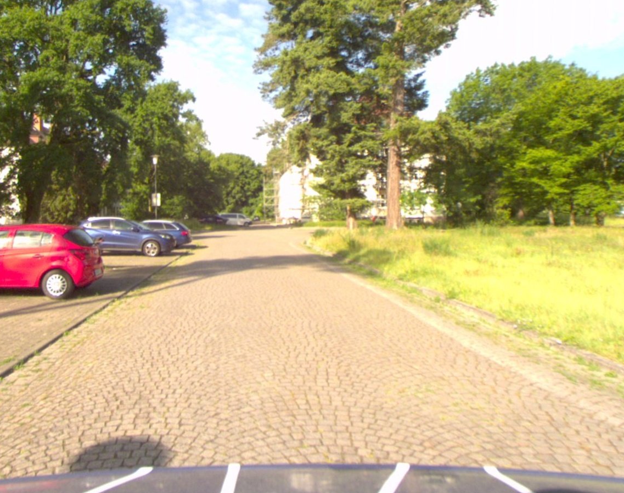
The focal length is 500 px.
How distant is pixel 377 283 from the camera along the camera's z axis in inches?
517

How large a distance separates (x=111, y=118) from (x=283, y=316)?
108 ft

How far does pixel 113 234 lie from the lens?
18966 mm

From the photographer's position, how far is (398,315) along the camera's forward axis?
863 centimetres

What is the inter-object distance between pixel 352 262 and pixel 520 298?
26.2ft

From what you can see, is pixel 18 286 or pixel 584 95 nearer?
pixel 18 286

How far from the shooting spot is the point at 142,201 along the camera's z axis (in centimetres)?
7513

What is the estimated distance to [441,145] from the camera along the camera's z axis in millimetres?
28882

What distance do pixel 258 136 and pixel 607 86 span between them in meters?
23.4

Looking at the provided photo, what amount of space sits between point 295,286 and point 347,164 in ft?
71.4

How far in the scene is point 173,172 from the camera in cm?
7488

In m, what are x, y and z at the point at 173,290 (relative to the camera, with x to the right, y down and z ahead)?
(-3.27, 1.01, 11.18)

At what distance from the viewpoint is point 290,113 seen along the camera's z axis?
32251mm

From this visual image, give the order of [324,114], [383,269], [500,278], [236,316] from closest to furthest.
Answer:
[236,316]
[500,278]
[383,269]
[324,114]

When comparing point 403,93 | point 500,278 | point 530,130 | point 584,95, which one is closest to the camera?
point 500,278

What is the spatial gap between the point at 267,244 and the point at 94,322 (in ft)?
63.0

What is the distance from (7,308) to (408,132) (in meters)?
23.2

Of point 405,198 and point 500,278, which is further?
point 405,198

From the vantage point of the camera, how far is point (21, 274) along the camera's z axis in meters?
8.95

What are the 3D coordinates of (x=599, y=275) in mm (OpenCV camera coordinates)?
(6613, 632, 13195)

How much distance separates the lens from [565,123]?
120ft

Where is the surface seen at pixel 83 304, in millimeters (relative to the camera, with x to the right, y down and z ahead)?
(-4642, 1173, 9512)

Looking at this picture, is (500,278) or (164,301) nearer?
(164,301)
